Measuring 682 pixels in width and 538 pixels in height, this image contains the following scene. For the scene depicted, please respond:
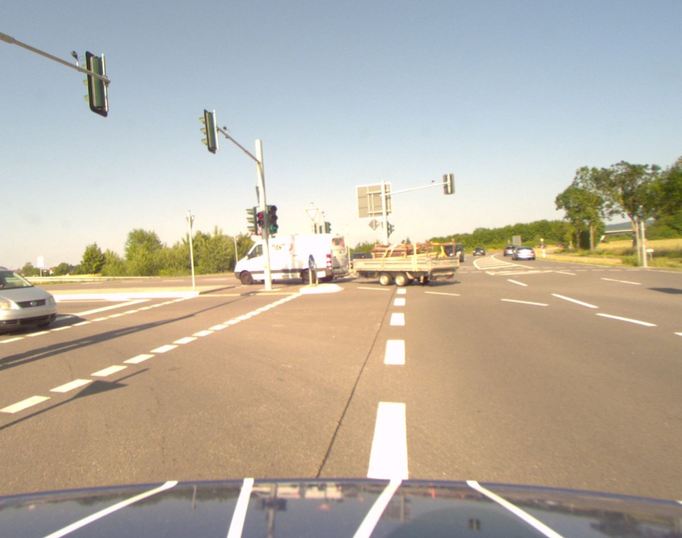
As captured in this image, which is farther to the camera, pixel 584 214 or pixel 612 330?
pixel 584 214

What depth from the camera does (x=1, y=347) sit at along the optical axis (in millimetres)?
7965

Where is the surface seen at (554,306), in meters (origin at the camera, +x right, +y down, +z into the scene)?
(5.04, 0.90, 12.23)

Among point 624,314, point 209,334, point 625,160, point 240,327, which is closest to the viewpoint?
point 209,334

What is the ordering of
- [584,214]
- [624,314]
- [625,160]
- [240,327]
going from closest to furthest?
[240,327], [624,314], [625,160], [584,214]

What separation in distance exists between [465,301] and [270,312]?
5507mm

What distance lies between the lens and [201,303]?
1447 cm

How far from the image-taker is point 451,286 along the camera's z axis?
18030mm

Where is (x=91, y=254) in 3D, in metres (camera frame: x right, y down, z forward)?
(-26.99, -1.56, 42.37)

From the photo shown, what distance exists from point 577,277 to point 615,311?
11.4 metres

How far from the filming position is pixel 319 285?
19.9 m

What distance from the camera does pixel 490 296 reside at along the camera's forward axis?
1466cm

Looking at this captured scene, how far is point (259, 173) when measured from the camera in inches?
672

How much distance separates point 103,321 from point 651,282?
19.2 m

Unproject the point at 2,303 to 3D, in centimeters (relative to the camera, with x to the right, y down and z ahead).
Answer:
(-755, 78, 835)

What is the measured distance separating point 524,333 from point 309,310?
17.4ft

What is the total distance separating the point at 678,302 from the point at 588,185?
5837cm

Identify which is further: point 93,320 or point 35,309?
point 93,320

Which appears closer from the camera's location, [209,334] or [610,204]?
[209,334]

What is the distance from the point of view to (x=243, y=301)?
1458cm

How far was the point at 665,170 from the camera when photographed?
49.9 metres

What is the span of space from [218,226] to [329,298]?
113 ft

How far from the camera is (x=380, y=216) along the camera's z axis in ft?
102
